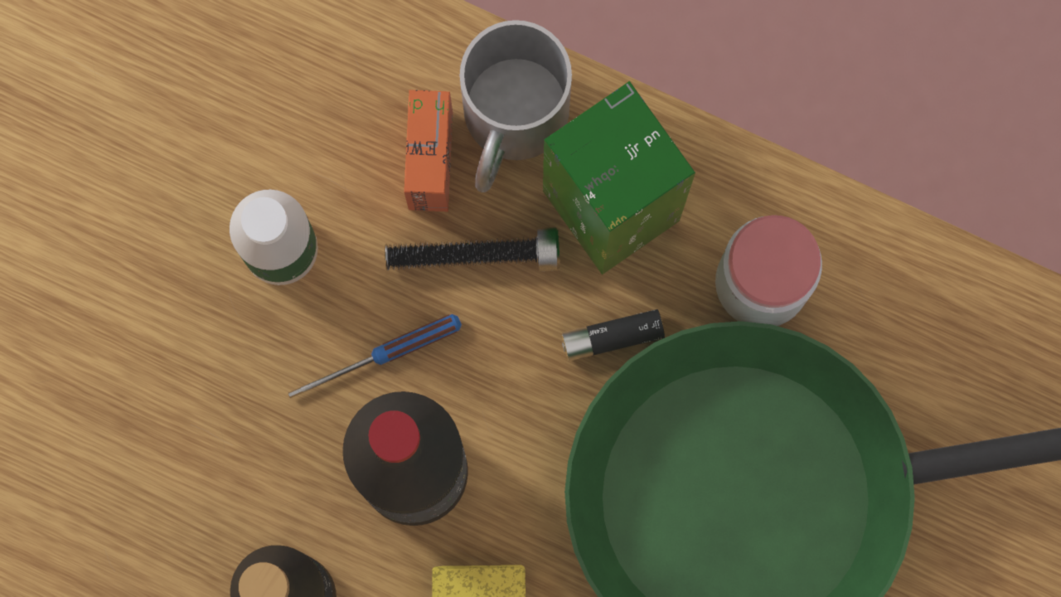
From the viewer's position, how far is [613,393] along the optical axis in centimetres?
197.7

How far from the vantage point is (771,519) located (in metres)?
1.997

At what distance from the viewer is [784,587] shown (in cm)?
199.1

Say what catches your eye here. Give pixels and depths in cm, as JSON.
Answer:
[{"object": "jar", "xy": [768, 270], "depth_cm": 191.2}, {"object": "screwdriver", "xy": [395, 348], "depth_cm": 200.4}]

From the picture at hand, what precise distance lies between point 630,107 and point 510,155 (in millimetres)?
198

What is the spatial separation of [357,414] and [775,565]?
348 millimetres

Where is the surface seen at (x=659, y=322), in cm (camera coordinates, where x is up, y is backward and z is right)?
(-1.7, -199.8, 9.0)

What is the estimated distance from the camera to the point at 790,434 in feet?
6.578

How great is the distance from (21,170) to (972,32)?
1.110 metres

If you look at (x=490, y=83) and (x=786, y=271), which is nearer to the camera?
(x=786, y=271)

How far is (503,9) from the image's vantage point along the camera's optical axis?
9.165 feet

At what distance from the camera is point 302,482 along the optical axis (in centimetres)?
200.5

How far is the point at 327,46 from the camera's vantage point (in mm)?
2046

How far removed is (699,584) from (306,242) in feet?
1.189

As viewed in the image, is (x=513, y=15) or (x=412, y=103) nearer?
(x=412, y=103)

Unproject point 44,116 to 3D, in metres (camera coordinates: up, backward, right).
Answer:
(0.130, -2.039, -0.347)

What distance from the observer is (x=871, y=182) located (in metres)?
2.771
